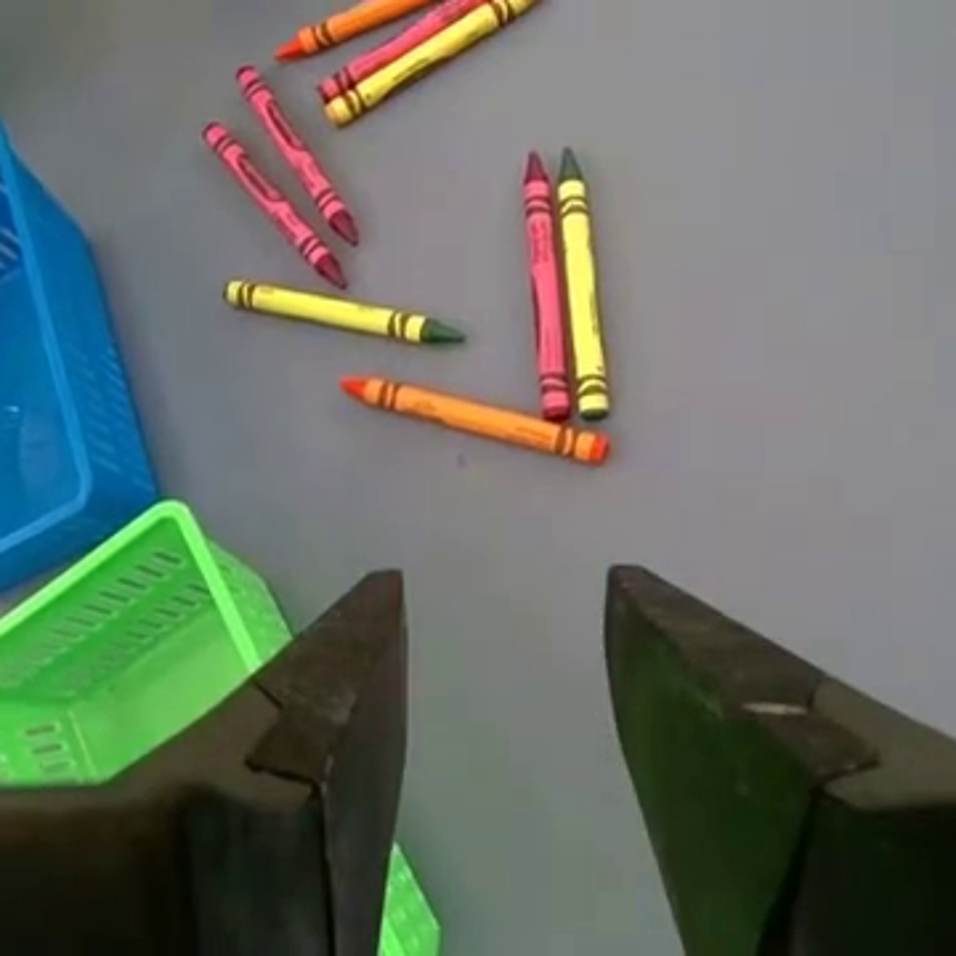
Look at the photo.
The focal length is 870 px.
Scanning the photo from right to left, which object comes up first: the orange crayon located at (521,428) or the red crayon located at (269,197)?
The orange crayon
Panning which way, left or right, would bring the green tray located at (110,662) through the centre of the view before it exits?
Left
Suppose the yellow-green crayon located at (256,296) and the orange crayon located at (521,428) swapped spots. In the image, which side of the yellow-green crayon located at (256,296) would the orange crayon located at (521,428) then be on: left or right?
Left
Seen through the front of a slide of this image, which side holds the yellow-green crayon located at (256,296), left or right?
Left
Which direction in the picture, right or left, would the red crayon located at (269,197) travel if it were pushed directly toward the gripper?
Right
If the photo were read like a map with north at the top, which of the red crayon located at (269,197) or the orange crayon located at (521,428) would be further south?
The orange crayon
